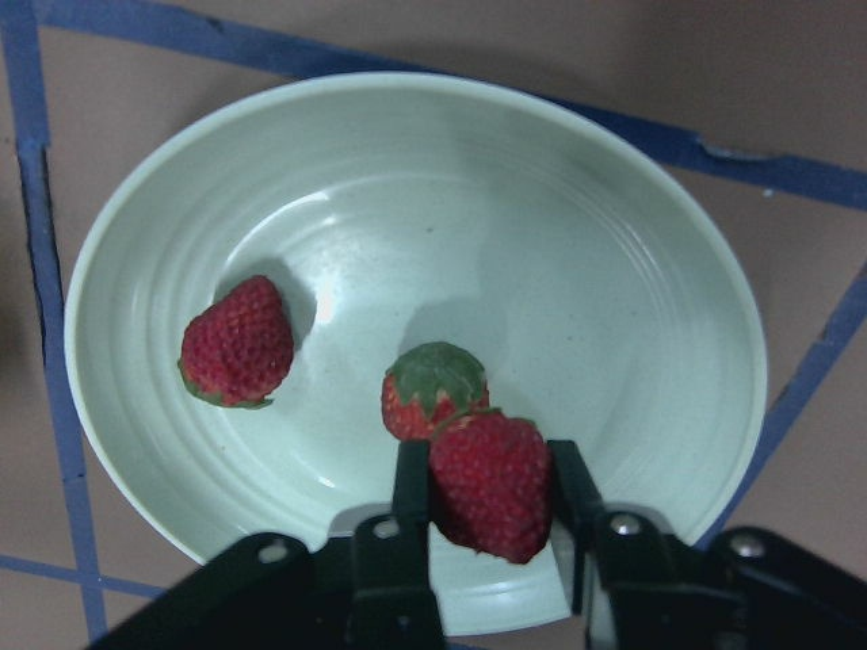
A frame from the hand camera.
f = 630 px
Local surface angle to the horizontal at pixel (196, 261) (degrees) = 26
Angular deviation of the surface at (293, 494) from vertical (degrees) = 78
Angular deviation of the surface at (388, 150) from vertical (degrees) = 62
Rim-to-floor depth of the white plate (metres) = 0.021
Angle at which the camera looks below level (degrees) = 57
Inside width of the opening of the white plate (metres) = 0.181
